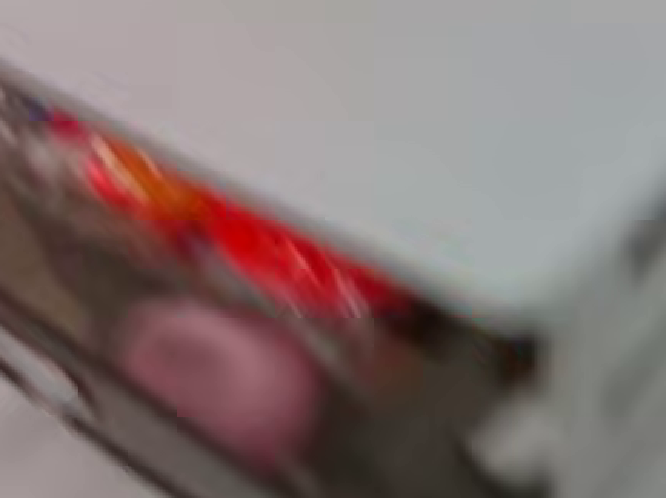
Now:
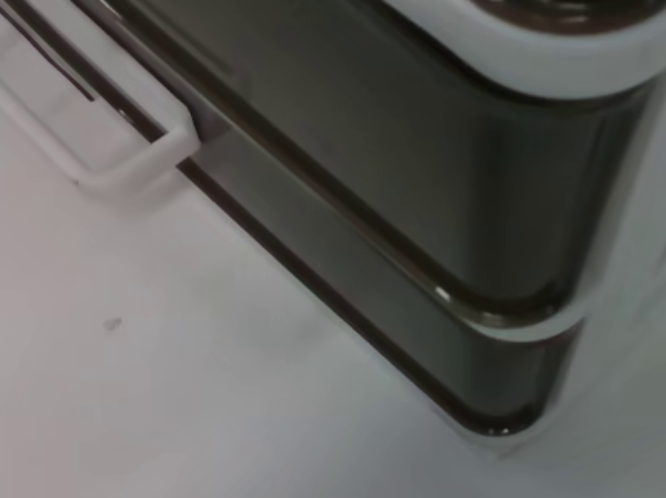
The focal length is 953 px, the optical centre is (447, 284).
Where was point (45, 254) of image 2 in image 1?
out of view
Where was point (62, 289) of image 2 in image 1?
out of view
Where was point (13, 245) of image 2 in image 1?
out of view
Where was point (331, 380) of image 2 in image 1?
out of view
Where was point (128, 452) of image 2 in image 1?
out of view
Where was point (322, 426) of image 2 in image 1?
out of view
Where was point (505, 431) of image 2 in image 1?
out of view
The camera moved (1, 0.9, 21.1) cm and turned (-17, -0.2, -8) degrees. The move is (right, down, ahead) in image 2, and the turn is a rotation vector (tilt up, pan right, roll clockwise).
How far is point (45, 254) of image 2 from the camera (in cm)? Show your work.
Same point in image 1: out of view, so can't triangulate
Depth ≈ 31.8 cm
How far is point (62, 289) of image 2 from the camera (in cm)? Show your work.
Same point in image 1: out of view, so can't triangulate
Depth ≈ 31.6 cm
